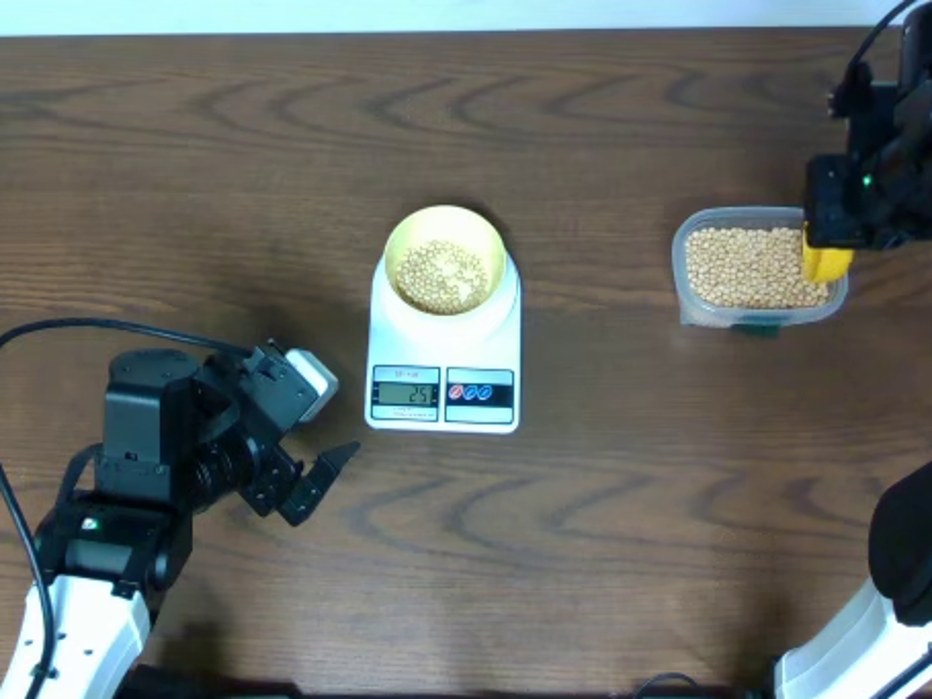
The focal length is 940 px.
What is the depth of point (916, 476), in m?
0.489
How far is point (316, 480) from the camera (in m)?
0.712
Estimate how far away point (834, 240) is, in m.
0.702
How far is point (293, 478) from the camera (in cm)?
69.1
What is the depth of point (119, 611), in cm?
52.8
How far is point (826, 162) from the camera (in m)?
0.702
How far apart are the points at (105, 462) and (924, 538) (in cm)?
46.9
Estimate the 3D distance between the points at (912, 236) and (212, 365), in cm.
53.6
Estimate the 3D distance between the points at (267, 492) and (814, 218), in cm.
45.9
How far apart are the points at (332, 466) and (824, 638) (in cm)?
36.0
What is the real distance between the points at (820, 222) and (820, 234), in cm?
0.9
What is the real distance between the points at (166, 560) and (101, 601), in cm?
4.9
